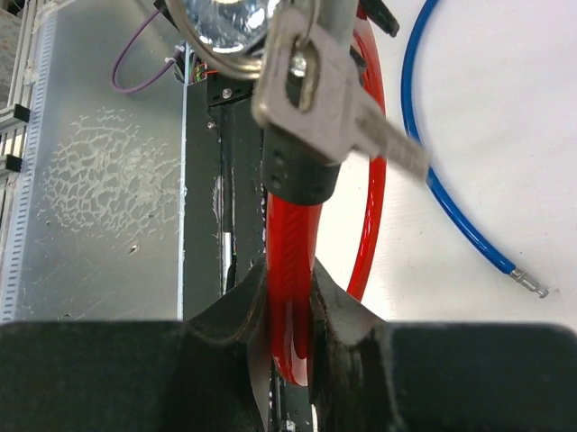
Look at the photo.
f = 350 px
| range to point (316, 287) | 10.5 centimeters |
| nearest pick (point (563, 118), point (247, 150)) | Point (563, 118) |
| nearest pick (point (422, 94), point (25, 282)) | Point (422, 94) |
